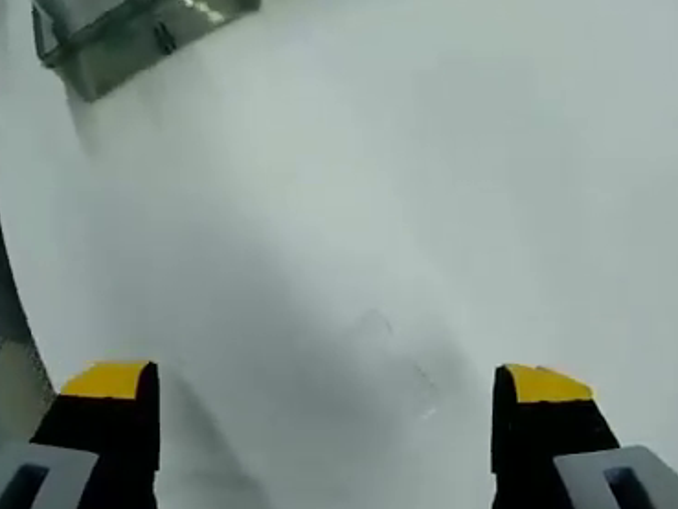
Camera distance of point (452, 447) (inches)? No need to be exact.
5
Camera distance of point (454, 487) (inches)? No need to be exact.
5
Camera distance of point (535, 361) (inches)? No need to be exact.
6
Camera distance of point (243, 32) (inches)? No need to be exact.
7
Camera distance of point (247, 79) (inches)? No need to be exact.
6
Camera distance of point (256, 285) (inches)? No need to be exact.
6
